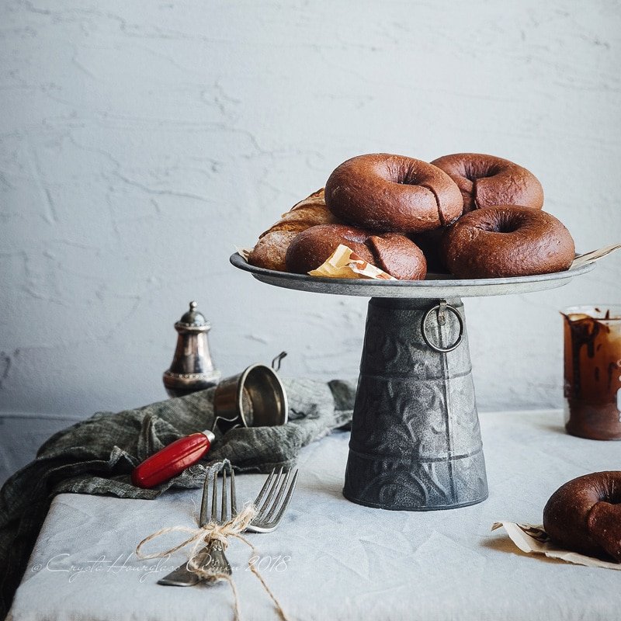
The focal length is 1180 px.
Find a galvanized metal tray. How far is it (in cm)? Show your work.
Position in the image: (410, 286)
Edges: (233, 265), (587, 271)
Size in pixels = sqrt((587 - 233)^2 + (271 - 265)^2) = 354 px
Physical size ≈ 26.1 cm
Distance = focal length * physical size / size in pixels = 1180 * 26.1 / 354 = 87.0 cm
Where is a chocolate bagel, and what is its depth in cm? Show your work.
Position in the image: (361, 244)
Edges: (289, 244), (423, 257)
Size in pixels = sqrt((423 - 289)^2 + (257 - 244)^2) = 135 px
Physical size ≈ 10.4 cm
Distance = focal length * physical size / size in pixels = 1180 * 10.4 / 135 = 90.9 cm
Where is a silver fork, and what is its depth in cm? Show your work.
Position in the image: (260, 522)
Edges: (159, 584), (296, 470)
Size in pixels = sqrt((296 - 159)^2 + (584 - 470)^2) = 178 px
Physical size ≈ 14.5 cm
Distance = focal length * physical size / size in pixels = 1180 * 14.5 / 178 = 96.1 cm
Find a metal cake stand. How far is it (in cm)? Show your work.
Position in the image: (414, 387)
Edges: (411, 282), (420, 508)
Size in pixels = sqrt((420 - 411)^2 + (508 - 282)^2) = 226 px
Physical size ≈ 18.7 cm
Distance = focal length * physical size / size in pixels = 1180 * 18.7 / 226 = 97.6 cm
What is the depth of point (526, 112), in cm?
157.6
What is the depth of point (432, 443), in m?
0.969
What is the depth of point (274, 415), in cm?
117.0
